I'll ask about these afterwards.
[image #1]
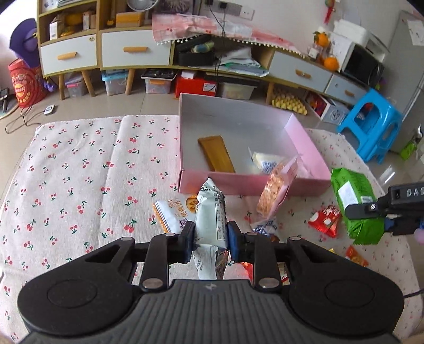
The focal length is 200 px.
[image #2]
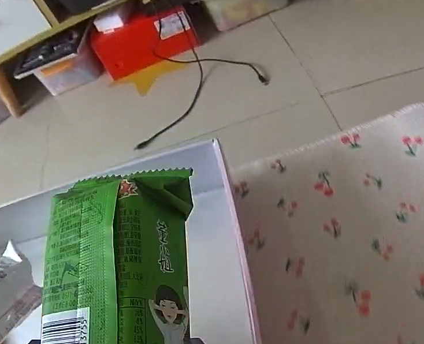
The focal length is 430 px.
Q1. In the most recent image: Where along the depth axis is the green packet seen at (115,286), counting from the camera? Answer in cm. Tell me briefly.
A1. 11.0 centimetres or so.

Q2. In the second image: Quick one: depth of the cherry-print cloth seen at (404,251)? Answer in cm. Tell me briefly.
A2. Estimated at 22.7 centimetres.

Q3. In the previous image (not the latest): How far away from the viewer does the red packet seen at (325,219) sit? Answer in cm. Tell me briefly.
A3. About 25.3 centimetres.

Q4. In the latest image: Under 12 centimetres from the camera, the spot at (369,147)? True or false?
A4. false

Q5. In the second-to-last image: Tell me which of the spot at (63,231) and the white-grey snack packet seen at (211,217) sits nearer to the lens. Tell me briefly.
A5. The white-grey snack packet seen at (211,217), it seems.

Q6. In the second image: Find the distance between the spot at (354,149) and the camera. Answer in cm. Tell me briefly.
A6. Somewhere near 28.1 centimetres.

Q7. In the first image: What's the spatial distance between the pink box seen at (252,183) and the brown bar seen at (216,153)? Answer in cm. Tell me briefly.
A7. That's roughly 7.8 centimetres.

